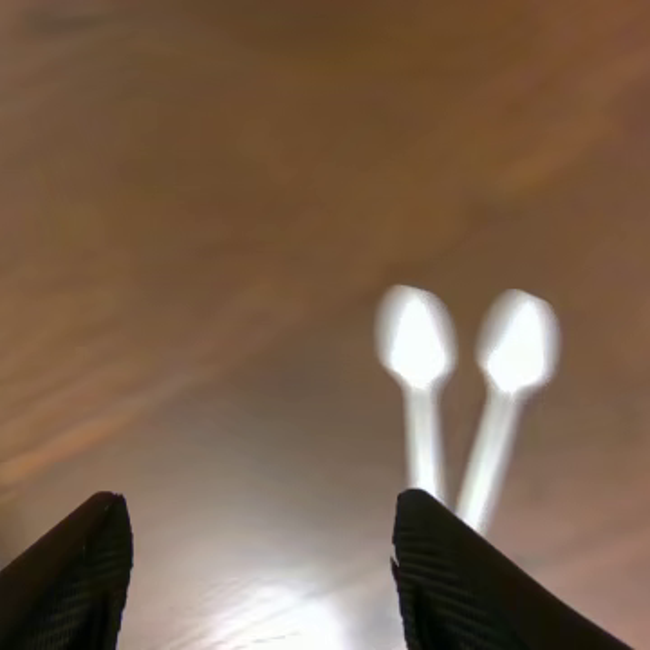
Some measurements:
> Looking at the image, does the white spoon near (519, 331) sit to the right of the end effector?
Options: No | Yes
Yes
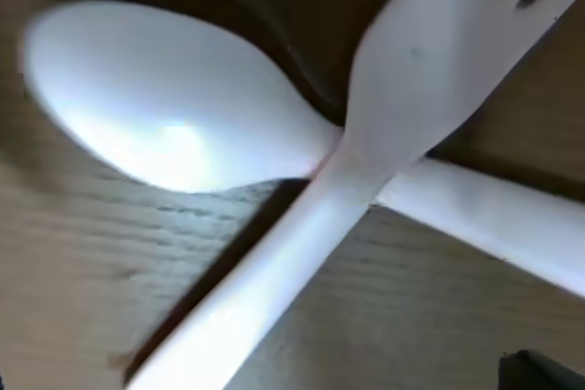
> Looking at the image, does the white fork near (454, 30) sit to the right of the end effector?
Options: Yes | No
Yes
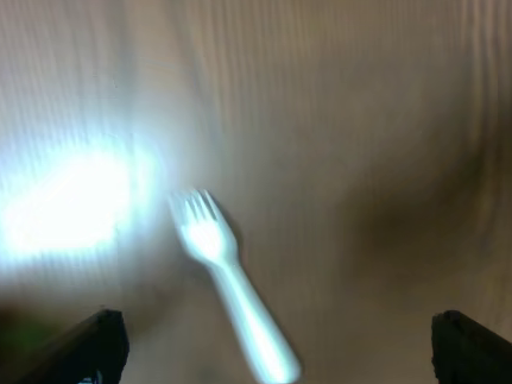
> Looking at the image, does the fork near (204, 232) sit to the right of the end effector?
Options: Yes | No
No
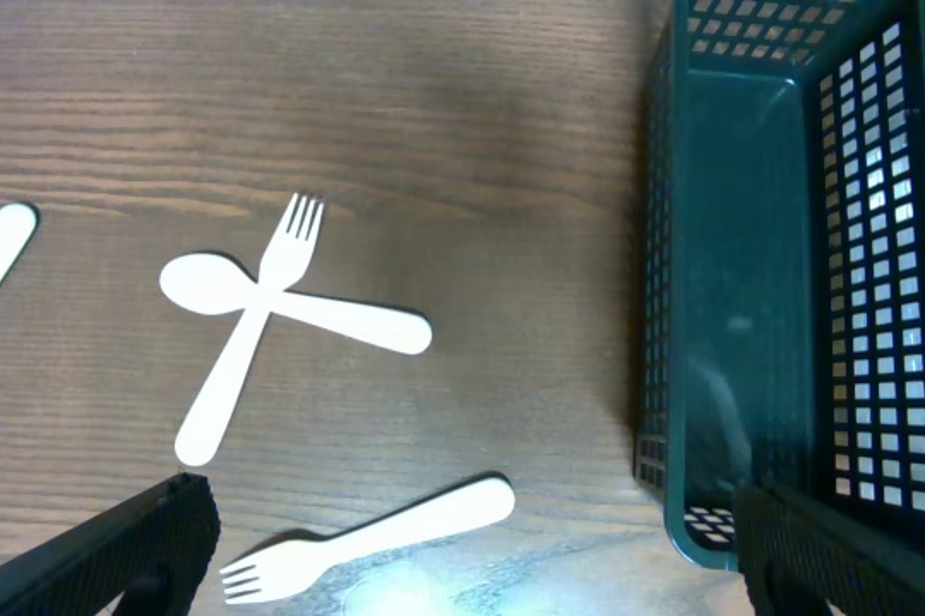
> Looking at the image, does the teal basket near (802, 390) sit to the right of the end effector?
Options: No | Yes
Yes
